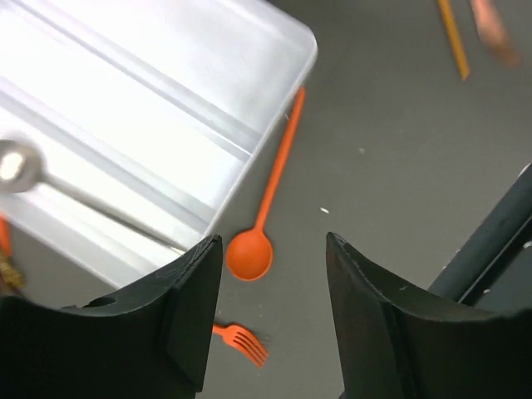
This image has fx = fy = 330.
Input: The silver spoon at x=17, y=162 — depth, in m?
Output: 0.291 metres
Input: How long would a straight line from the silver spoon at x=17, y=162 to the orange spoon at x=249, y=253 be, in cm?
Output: 22.7 centimetres
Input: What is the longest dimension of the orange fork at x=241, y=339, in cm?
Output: 5.4 centimetres
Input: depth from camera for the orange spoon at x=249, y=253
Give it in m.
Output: 0.302 metres
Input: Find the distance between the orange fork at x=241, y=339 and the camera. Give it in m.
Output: 0.316 metres
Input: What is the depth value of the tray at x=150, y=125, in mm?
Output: 299 millimetres
